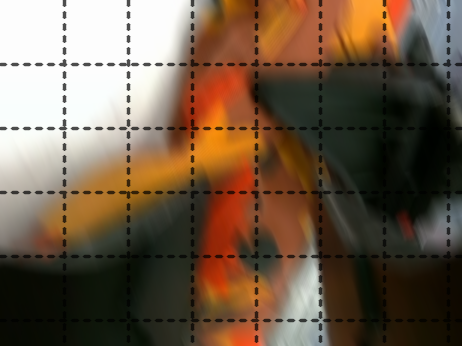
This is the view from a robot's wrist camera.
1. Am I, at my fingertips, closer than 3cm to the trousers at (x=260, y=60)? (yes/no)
No.
